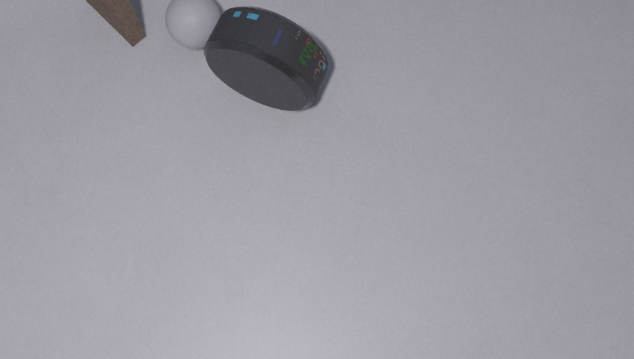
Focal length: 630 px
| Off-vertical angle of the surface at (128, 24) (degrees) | 0 |
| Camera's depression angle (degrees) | 73 |
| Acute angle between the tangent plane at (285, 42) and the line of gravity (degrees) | 67 |
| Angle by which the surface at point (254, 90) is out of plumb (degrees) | 0 |
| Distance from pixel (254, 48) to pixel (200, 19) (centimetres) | 8.1 |
